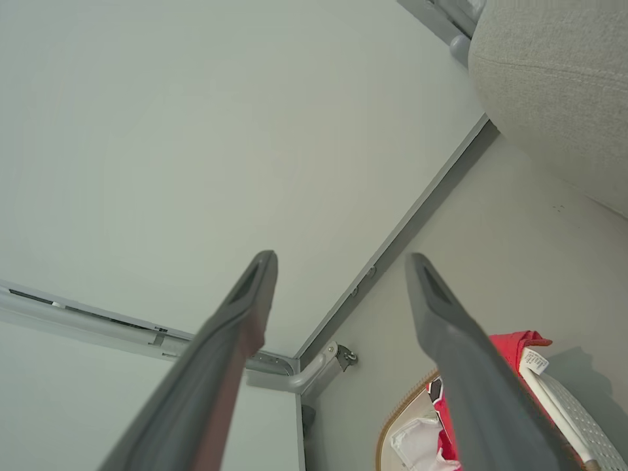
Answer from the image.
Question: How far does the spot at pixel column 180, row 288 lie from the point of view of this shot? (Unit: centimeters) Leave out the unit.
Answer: 86.2

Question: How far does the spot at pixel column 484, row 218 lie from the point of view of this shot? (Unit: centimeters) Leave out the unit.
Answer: 66.5

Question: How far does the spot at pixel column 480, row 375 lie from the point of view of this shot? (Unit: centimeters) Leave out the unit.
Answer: 6.7

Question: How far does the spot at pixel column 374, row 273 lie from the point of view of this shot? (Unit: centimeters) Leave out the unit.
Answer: 95.2

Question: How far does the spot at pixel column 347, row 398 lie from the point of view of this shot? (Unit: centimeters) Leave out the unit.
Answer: 85.1

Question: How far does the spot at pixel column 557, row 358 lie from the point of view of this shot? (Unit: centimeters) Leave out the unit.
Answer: 44.8

